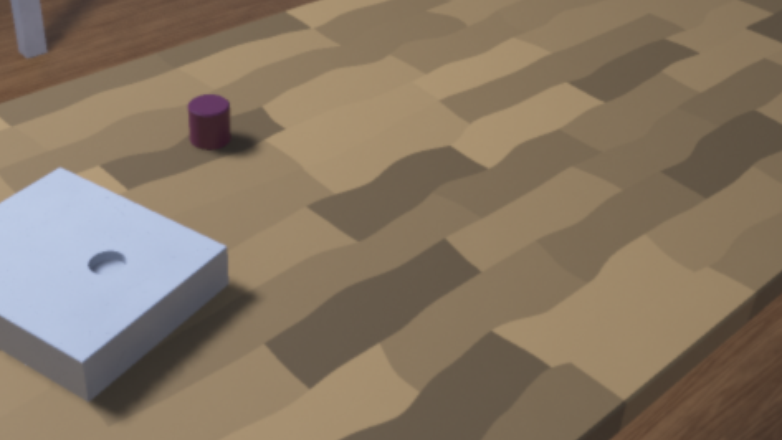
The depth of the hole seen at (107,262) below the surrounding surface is 0.008 metres.
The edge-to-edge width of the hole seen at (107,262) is 0.025 metres.
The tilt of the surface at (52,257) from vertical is 90°.
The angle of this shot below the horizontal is 38°.
